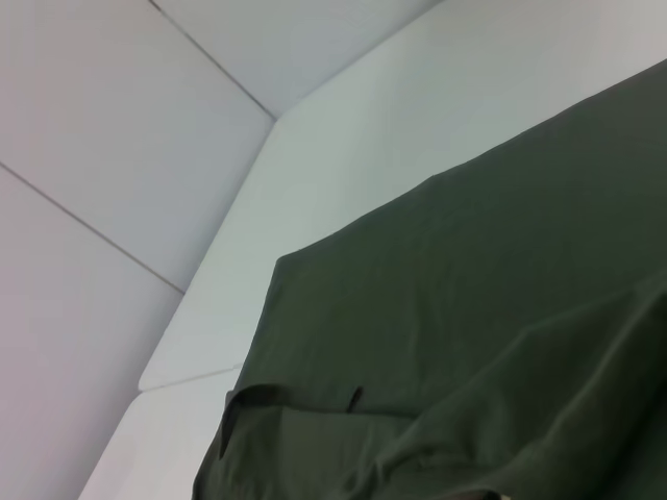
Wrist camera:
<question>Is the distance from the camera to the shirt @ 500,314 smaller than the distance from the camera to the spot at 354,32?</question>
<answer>yep</answer>
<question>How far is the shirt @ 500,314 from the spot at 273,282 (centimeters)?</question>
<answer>approx. 36.2 centimeters</answer>
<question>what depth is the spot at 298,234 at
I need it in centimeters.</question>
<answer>approx. 78.7 centimeters</answer>
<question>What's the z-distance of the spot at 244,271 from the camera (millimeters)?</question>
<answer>approx. 839 millimeters</answer>
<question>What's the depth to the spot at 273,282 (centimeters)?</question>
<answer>approx. 74.8 centimeters</answer>
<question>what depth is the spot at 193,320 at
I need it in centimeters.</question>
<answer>approx. 86.2 centimeters</answer>
